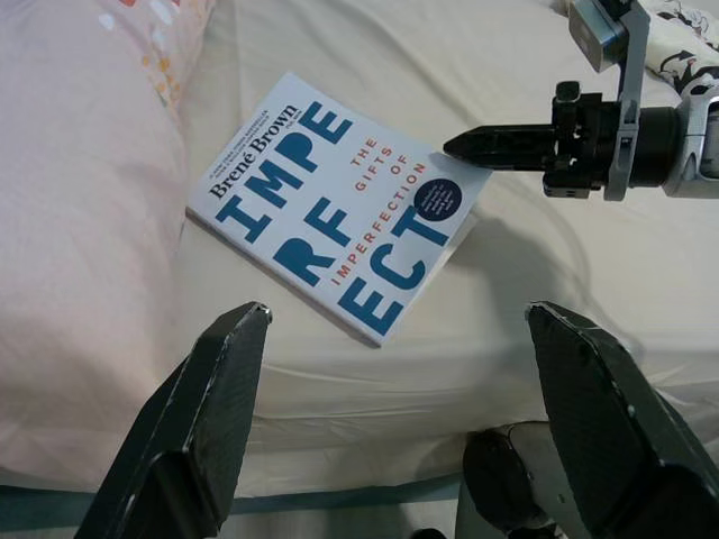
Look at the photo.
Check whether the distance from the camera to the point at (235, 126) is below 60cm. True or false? True
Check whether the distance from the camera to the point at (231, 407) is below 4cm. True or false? False
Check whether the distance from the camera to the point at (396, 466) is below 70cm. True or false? True
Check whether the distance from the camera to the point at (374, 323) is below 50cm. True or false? True
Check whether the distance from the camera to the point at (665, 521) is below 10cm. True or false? True
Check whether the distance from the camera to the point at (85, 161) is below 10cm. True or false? False
